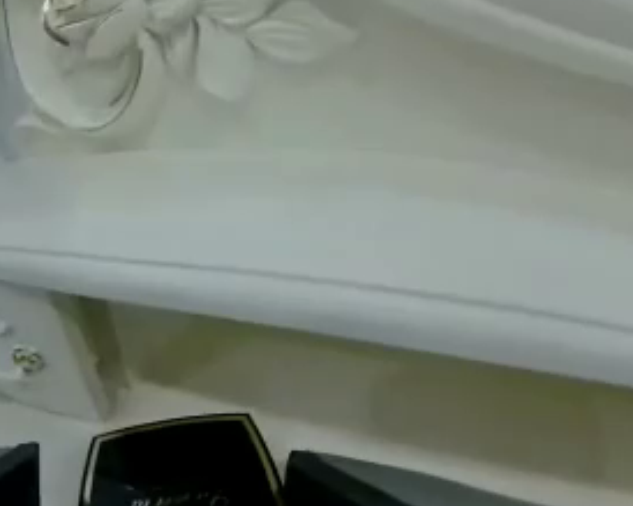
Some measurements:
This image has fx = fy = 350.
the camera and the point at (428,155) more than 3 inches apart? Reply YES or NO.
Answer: YES.
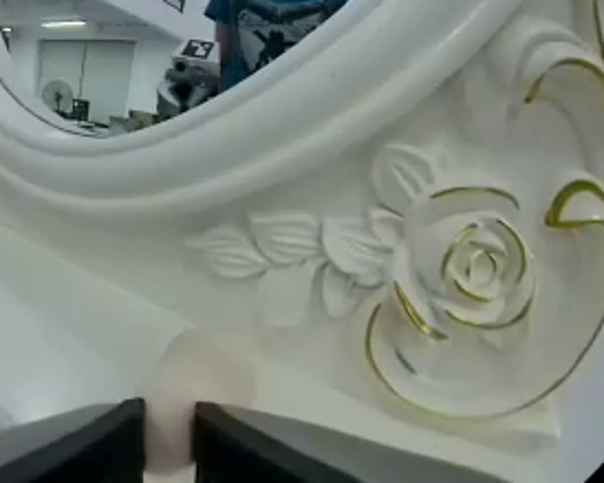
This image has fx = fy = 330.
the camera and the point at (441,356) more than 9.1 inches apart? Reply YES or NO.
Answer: NO.
